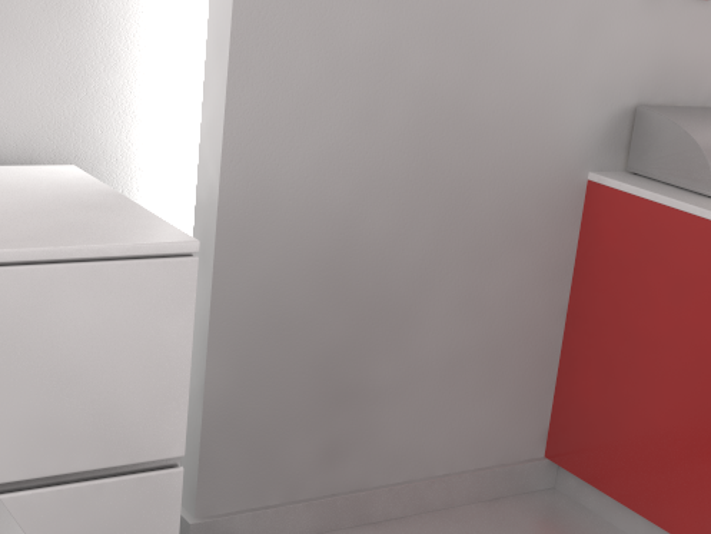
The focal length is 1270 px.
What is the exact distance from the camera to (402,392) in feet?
10.2

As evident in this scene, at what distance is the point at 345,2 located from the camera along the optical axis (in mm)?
2717

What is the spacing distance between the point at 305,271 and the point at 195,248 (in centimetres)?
72

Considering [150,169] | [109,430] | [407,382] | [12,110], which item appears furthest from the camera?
[407,382]

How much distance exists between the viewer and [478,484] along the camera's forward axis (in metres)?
3.30

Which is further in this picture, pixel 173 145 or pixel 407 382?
pixel 407 382

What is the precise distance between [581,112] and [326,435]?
1019 mm

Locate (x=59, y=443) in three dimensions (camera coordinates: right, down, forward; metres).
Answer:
(-0.49, 0.29, 2.12)

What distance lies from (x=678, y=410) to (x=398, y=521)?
75 centimetres

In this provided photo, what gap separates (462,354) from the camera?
3.17 m

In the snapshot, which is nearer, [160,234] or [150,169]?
[160,234]

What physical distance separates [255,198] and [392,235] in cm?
38

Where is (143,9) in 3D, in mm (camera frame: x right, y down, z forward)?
(-446, -543, 2707)

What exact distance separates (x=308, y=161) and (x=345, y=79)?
194 mm

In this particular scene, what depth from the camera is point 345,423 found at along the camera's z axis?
303 cm

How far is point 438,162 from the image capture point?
2966mm

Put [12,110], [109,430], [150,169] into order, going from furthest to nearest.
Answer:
[150,169] > [12,110] > [109,430]

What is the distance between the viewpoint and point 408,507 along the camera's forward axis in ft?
10.5

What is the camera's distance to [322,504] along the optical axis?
3.04 m

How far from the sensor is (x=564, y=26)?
3.05 metres

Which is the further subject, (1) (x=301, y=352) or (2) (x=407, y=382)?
(2) (x=407, y=382)

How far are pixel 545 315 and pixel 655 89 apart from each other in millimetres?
649

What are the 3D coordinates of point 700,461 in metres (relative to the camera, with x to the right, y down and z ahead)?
(0.81, 0.46, 2.95)
